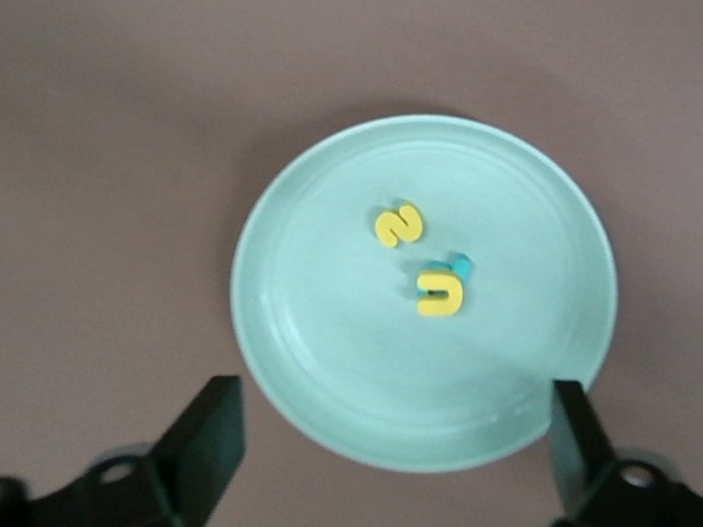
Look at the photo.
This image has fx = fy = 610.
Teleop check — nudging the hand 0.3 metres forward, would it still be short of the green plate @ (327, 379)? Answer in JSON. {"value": false}
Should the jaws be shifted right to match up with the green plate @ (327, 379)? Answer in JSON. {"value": false}
